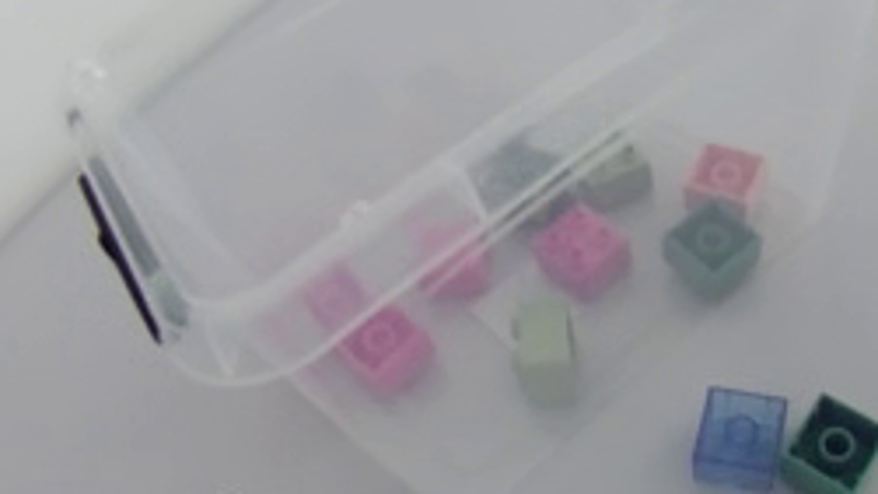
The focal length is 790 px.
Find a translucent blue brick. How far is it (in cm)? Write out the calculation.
Position in the image: (743, 418)
Opposite edges: (731, 486), (747, 393)
Size in the image = sqrt((747 - 731)^2 + (486 - 393)^2) = 94 px
True size: about 3.5 cm
Depth = focal length * true size / size in the image = 790 * 3.5 / 94 = 29.4 cm
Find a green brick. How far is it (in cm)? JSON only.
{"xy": [827, 457], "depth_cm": 26.6}
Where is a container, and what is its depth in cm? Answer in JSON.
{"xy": [564, 12], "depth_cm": 37.0}
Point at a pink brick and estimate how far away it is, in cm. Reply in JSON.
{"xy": [578, 247], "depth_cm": 23.8}
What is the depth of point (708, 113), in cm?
23.2
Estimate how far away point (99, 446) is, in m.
0.38
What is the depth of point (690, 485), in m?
0.30
